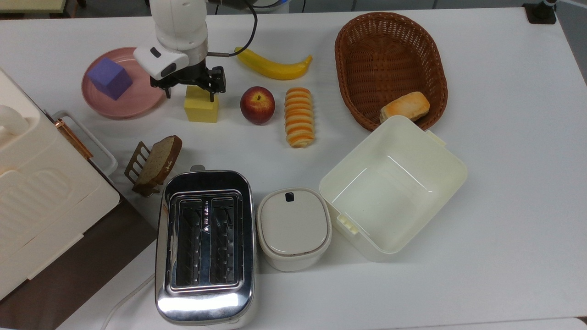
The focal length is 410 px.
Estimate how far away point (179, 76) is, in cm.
77.7
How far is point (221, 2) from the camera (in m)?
0.705
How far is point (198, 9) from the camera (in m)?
0.632
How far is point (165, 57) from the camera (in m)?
0.699
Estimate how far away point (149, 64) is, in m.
0.698
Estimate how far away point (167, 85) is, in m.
0.851
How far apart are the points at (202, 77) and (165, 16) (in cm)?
20.9
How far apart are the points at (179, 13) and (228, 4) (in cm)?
12.4
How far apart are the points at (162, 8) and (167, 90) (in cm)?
27.5
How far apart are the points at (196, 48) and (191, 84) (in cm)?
15.0
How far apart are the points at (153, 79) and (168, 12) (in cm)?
23.9
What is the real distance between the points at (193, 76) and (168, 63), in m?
0.086
